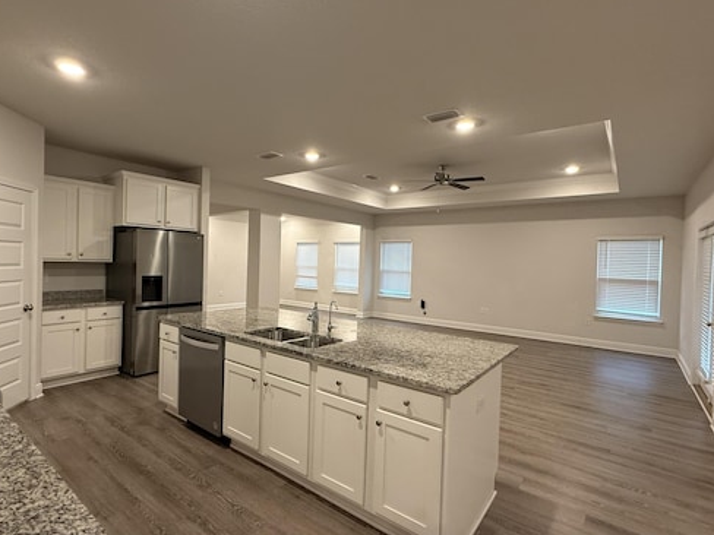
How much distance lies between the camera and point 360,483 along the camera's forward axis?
2.27 metres

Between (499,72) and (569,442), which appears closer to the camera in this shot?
(499,72)

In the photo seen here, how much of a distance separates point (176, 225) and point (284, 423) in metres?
3.36

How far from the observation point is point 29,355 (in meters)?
3.73

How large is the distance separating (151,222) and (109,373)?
181 centimetres

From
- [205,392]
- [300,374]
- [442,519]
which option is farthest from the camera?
[205,392]

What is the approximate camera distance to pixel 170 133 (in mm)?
3928

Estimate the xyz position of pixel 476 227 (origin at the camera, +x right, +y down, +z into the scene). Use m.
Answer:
(2.38, -0.82, 8.63)

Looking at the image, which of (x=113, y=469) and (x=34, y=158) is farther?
(x=34, y=158)

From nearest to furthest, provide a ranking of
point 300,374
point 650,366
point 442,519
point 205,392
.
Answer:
point 442,519, point 300,374, point 205,392, point 650,366

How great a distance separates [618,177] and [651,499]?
13.5ft

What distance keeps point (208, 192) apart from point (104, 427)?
3148 mm

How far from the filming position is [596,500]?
2.71 m

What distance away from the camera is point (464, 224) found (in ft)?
28.9

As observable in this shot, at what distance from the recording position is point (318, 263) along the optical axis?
1113 cm

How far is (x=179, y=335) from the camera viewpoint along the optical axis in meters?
3.41

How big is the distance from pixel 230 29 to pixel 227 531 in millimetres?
2646

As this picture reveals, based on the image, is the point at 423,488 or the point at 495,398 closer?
the point at 423,488

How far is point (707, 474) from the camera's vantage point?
3.12 meters

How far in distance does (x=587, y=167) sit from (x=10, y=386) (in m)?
7.28

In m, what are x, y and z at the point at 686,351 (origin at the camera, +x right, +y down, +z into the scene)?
(4.34, 1.11, 5.84)

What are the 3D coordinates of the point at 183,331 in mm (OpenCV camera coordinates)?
(-1443, 526, 3352)

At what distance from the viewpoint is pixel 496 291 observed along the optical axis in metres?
8.39
